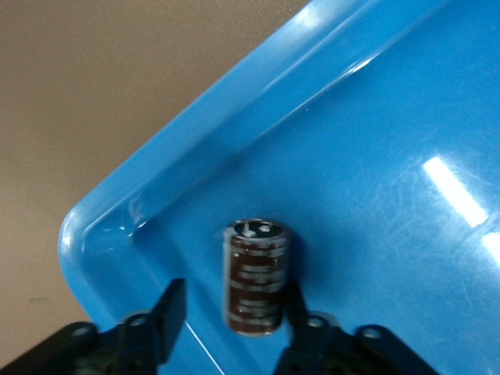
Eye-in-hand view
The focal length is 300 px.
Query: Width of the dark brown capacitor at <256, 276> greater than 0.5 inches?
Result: yes
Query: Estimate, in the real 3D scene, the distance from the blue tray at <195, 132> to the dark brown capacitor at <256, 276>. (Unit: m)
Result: about 0.063 metres
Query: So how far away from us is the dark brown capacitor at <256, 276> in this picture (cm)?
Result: about 12.4 centimetres
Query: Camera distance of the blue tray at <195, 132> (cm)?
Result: about 11.7 centimetres
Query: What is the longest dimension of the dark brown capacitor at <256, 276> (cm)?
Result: about 5.1 centimetres
